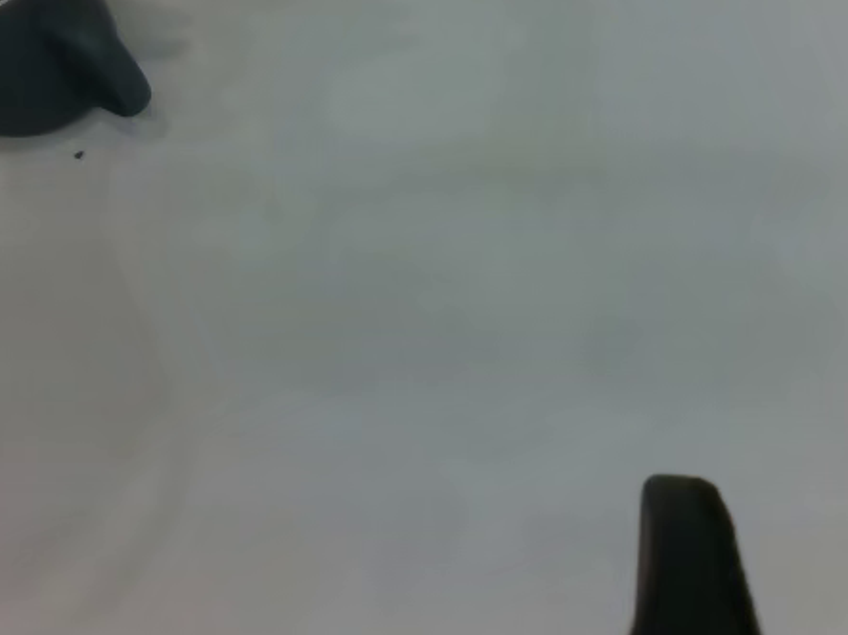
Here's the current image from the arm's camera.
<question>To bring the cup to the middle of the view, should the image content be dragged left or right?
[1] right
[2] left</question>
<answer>[1] right</answer>
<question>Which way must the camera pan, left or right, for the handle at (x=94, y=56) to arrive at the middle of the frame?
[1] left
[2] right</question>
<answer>[1] left</answer>
